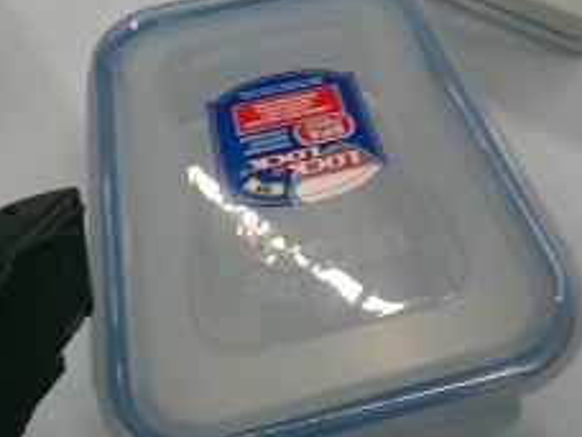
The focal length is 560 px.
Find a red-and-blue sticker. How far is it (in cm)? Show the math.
Location: (297, 149)
Opposite edges: (216, 153), (371, 122)
Span in the image = √((371 − 216)² + (153 − 122)²) = 158 px
Real span ≈ 3.7 cm
Depth = focal length × real span ÷ span in the image = 560 × 3.7 ÷ 158 = 13.1 cm
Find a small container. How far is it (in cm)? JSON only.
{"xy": [279, 67], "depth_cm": 14.4}
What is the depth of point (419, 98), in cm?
13.5
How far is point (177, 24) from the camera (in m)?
0.154
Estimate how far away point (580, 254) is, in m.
0.162
